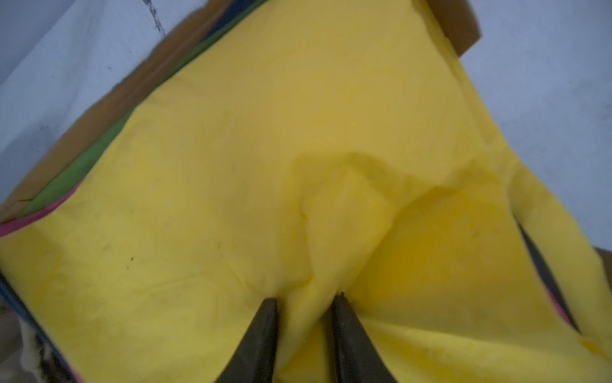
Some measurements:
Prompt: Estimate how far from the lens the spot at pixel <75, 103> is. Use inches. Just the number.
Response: 6.2

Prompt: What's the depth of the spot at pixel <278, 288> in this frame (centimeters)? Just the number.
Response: 9.1

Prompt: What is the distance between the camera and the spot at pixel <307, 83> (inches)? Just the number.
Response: 3.3

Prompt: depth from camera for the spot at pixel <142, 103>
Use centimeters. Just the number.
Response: 9.1

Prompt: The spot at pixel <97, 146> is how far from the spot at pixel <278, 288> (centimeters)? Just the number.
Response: 9.7

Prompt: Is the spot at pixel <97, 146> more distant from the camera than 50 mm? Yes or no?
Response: Yes

